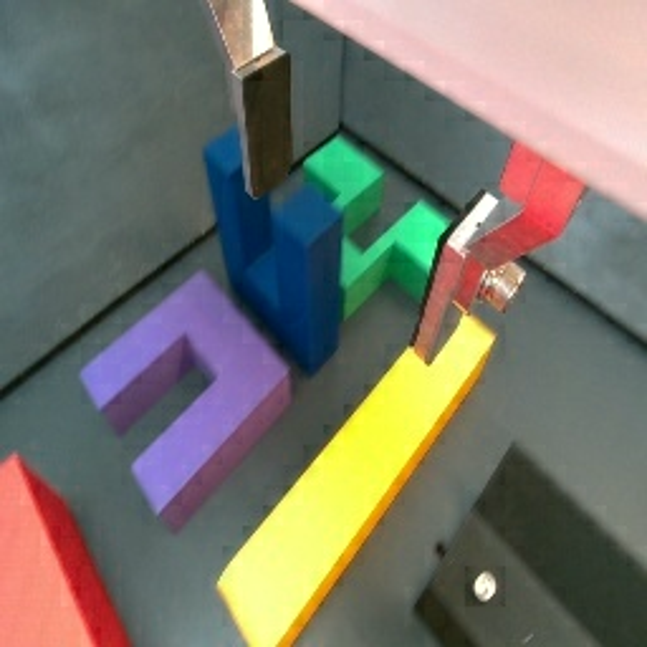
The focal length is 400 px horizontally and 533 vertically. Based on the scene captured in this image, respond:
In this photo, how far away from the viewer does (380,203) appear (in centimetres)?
38.2

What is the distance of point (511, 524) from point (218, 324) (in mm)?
207

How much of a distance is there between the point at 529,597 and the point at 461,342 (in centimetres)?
11.5

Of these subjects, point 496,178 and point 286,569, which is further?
point 496,178

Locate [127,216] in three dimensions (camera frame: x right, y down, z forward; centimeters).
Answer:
(-15.4, -6.8, 32.2)

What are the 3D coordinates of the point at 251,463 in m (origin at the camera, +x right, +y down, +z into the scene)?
(-0.043, 0.068, 0.261)

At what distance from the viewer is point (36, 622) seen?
0.172 m

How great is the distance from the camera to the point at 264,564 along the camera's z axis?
0.197 m

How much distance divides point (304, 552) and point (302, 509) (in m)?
0.017

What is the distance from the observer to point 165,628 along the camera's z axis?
21.7cm

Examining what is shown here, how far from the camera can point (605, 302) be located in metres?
0.309

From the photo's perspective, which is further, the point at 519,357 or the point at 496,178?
the point at 496,178

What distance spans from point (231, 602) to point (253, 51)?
18.4cm

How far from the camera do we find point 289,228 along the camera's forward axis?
219 mm

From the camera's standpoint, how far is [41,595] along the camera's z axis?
176 millimetres

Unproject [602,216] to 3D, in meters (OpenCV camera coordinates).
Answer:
(0.227, -0.065, 0.310)

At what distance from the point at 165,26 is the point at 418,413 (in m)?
0.310

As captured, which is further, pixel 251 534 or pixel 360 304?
pixel 360 304

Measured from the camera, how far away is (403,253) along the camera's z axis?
314 millimetres

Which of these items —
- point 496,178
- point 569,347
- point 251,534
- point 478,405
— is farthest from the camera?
point 496,178

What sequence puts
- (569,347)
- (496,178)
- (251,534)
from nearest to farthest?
1. (251,534)
2. (569,347)
3. (496,178)

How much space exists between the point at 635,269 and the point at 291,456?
27.9 cm

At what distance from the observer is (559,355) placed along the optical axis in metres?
0.298
